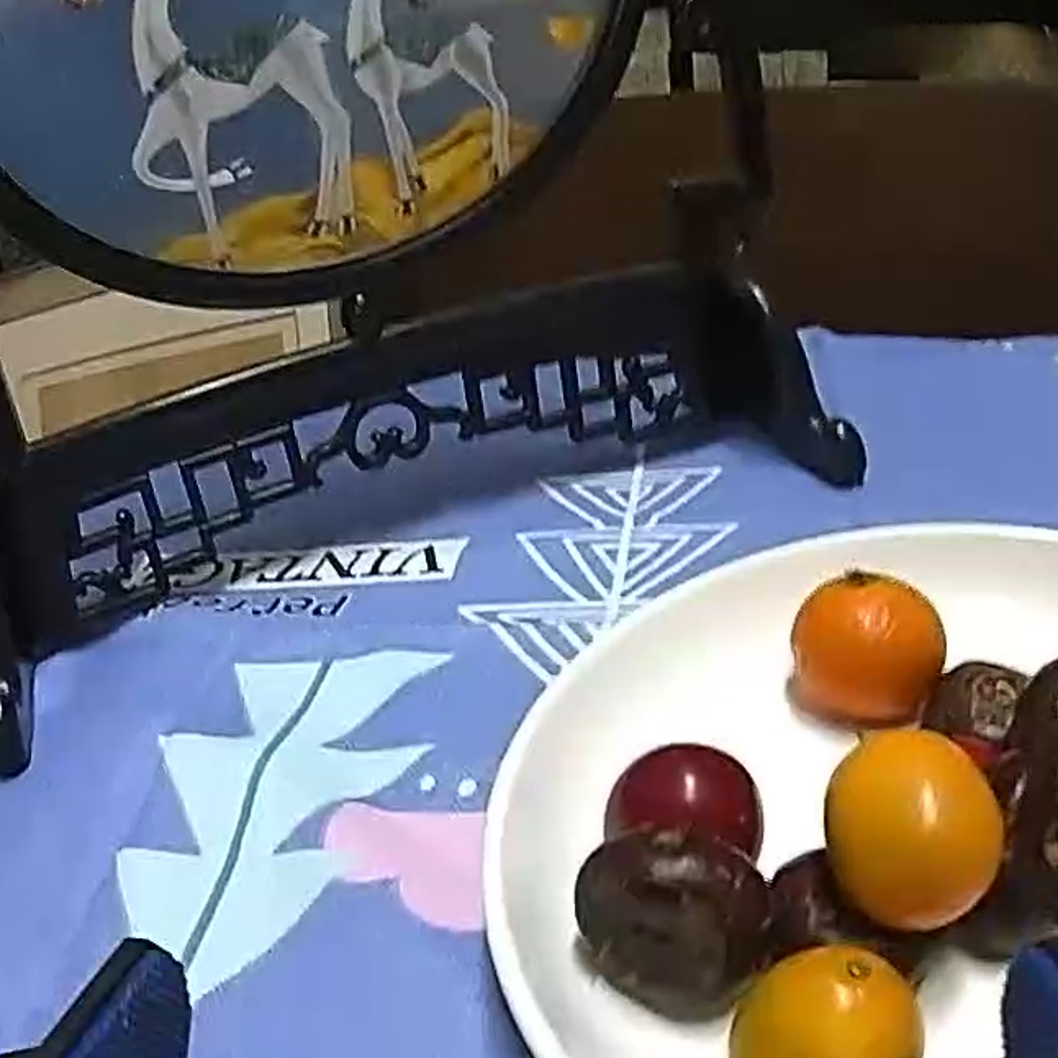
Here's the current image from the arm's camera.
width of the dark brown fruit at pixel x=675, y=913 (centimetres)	3.9
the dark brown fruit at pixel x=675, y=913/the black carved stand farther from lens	black carved stand
